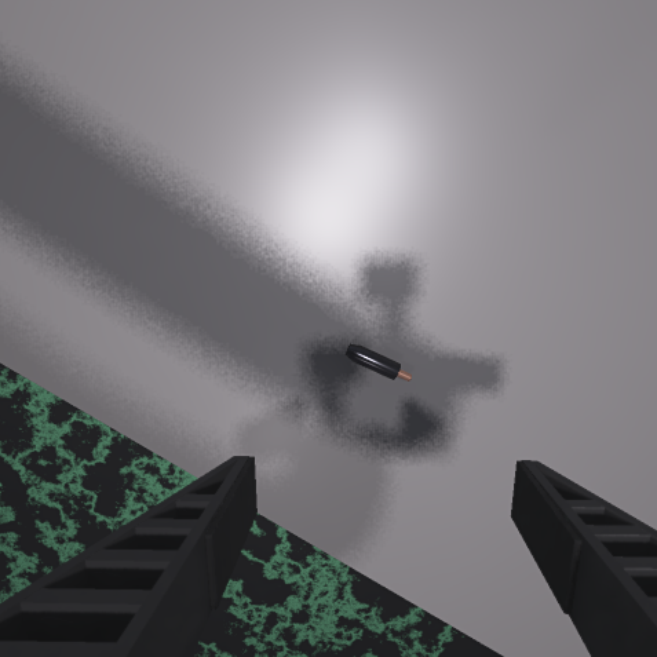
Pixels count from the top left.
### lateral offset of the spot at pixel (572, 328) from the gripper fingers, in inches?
right by 5.5 in

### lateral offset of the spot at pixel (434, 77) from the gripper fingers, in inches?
right by 1.4 in

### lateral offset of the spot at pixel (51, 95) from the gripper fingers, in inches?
left by 7.5 in

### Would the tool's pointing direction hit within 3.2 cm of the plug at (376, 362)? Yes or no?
yes

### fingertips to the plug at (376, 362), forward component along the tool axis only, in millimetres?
152 mm

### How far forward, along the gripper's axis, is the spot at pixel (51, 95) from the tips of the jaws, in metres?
0.156 m

